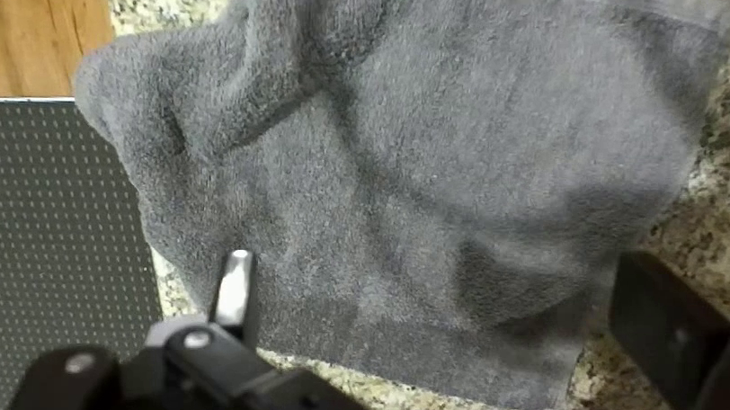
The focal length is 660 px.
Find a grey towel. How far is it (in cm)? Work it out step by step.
Position in the image: (421, 132)
Opposite edges: (74, 81), (657, 213)
Size in pixels = sqrt((657 - 74)^2 + (213 - 81)^2) = 598 px
Physical size ≈ 36.2 cm
Distance from the camera = focal length * physical size / size in pixels = 660 * 36.2 / 598 = 40.0 cm
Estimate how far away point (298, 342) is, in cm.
49.1
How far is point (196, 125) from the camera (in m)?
0.383
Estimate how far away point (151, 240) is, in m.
0.419
